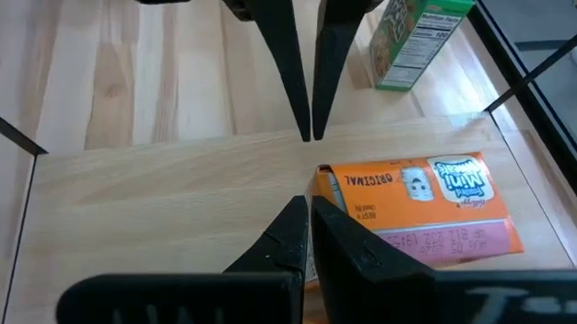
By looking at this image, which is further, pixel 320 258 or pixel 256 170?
pixel 256 170

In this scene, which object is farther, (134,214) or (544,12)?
(544,12)

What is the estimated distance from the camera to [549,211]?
308mm

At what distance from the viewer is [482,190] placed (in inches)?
4.64

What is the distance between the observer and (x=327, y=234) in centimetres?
7.9

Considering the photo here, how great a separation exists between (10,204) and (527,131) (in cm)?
53.2

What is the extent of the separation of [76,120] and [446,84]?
415mm

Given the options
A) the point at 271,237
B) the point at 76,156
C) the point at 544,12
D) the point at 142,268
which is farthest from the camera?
the point at 544,12

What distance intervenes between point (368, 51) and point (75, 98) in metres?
0.336

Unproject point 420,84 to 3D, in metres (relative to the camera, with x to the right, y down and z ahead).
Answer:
(0.160, -0.094, 0.364)

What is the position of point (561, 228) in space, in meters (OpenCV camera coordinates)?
(0.275, 0.067, 0.301)

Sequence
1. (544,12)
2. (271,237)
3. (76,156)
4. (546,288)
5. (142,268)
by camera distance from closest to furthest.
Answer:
(546,288) < (271,237) < (142,268) < (76,156) < (544,12)

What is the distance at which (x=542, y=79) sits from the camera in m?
0.378

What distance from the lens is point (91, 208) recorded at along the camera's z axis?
0.214 m

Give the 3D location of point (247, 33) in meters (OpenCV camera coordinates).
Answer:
(-0.051, -0.159, 0.368)

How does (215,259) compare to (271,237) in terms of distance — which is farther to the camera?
(215,259)

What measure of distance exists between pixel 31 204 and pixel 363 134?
262mm

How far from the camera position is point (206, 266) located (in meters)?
0.207

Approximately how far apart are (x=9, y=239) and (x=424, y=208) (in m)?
0.306

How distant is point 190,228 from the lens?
216mm

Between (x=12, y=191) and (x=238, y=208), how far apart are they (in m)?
0.202

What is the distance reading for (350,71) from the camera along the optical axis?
1.184ft

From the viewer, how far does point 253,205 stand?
229 millimetres
